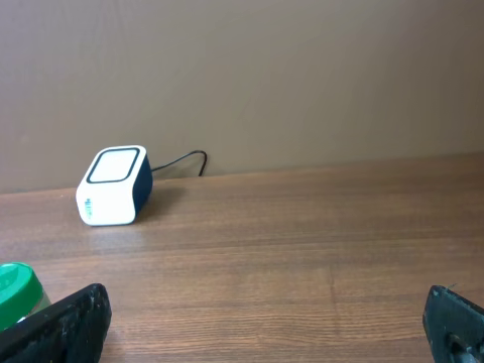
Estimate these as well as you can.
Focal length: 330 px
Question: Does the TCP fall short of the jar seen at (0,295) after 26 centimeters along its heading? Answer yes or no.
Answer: no

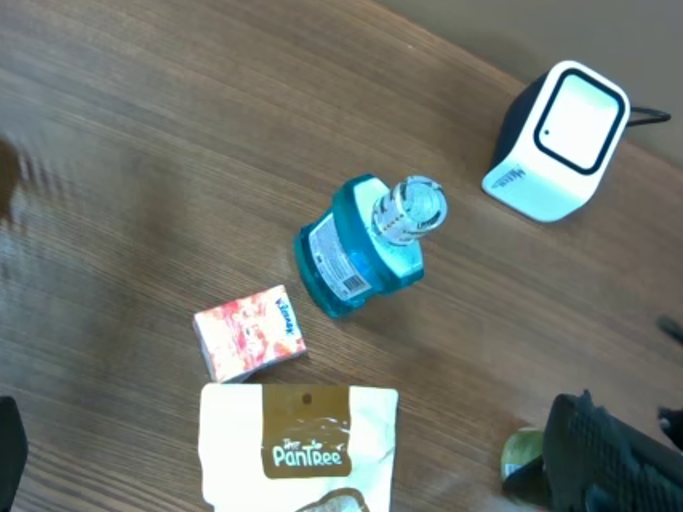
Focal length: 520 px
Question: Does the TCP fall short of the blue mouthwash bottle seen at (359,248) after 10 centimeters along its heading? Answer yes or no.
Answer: yes

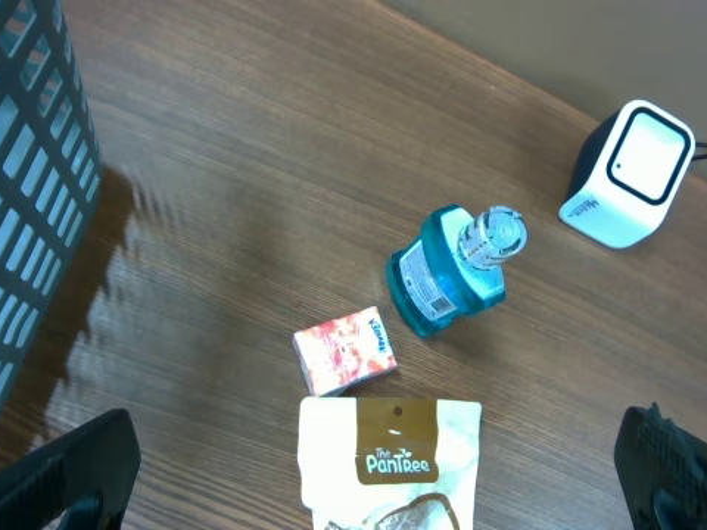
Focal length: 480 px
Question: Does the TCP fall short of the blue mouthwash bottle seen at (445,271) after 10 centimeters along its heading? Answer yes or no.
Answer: yes

